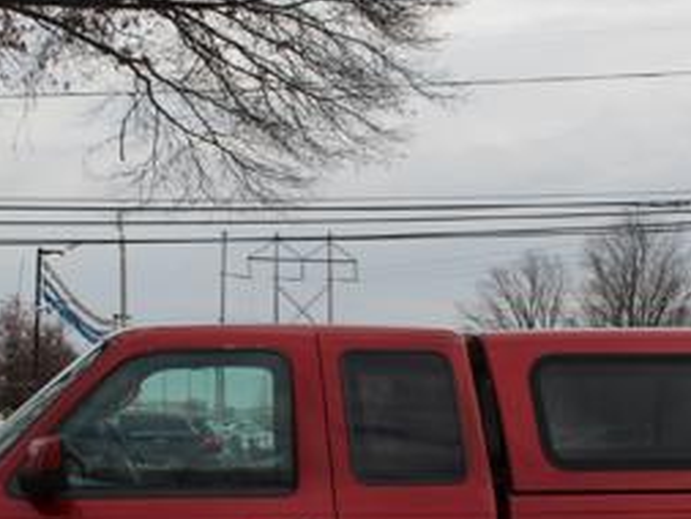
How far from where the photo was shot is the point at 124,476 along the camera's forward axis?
16.7ft

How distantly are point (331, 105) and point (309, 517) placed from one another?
12.5 m

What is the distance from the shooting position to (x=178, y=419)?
17.0 feet

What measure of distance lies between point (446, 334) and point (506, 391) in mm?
317

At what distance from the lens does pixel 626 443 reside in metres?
5.27

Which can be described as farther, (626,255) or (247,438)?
(626,255)

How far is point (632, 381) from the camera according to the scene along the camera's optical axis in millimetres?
5363

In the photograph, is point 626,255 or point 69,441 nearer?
point 69,441

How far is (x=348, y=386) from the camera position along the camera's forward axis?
524cm

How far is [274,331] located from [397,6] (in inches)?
475

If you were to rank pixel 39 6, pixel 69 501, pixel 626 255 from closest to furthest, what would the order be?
pixel 69 501 < pixel 39 6 < pixel 626 255

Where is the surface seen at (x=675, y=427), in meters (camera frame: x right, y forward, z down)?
(1.21, 5.31, 0.62)

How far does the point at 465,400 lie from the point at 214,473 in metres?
0.95

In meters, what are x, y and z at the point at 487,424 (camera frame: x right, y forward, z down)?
(0.52, 5.27, 0.61)

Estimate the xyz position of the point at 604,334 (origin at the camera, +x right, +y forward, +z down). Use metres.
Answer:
(0.98, 5.49, 0.29)

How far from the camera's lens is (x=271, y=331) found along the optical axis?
17.6 feet

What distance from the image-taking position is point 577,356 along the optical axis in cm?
538

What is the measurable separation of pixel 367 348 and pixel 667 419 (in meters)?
1.14

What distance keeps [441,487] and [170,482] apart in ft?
3.15

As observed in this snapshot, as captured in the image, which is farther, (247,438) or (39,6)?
(39,6)

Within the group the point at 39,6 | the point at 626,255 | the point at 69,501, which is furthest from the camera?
the point at 626,255

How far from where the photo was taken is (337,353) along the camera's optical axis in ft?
17.4

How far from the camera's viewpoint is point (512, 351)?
5390 millimetres
